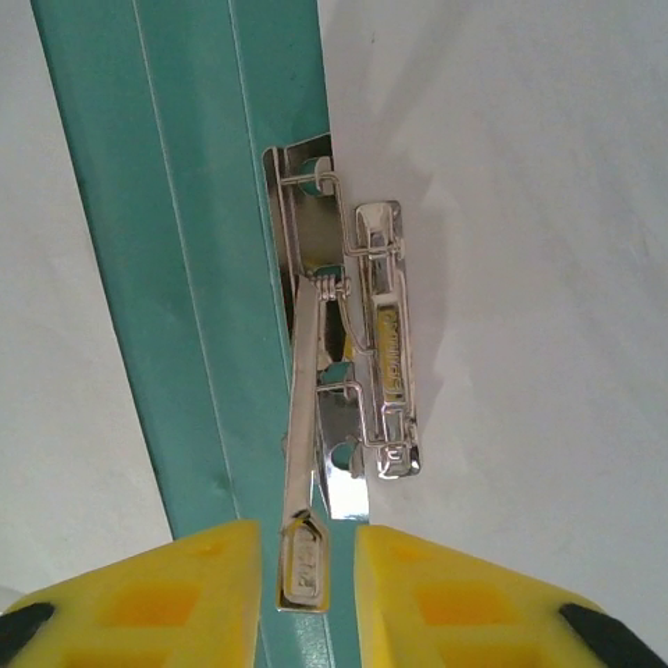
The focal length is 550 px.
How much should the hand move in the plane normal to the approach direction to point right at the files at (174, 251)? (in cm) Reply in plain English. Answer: In the gripper's frame, pointing the fingers straight at the files at (174, 251) calls for a shift of 3.2 centimetres left and 3.6 centimetres up.
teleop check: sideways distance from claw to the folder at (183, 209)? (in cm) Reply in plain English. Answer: The side offset from the fingertips to the folder at (183, 209) works out to 3.0 centimetres left.
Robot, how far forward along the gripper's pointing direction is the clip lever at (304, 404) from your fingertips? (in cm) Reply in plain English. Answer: The approach-axis offset between the TCP and the clip lever at (304, 404) is 2.4 centimetres.
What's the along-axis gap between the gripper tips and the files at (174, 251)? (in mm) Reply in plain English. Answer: Projected onto the approach axis, the distance from the fingertips to the files at (174, 251) comes to 56 millimetres.
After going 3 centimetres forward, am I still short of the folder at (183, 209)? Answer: Yes.
